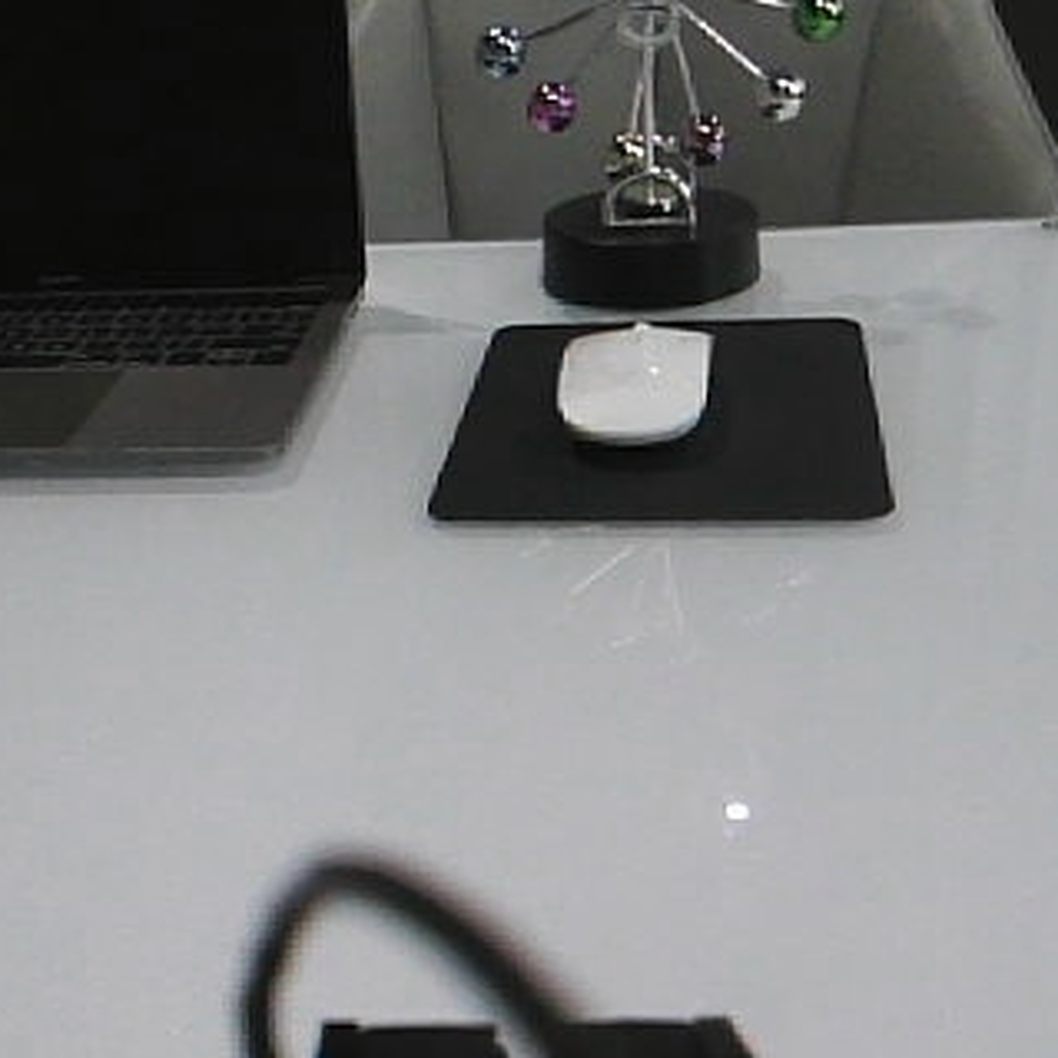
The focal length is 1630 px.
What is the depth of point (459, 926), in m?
0.388
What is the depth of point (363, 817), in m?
0.429
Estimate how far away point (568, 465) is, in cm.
61.1
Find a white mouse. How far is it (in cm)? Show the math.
Pixel: (631, 386)
Endpoints: (558, 383), (704, 383)
Size in pixels = 704 - 558 = 146 px
Physical size: about 5.6 cm
Distance from the camera = focal length * physical size / size in pixels = 1630 * 5.6 / 146 = 62.5 cm
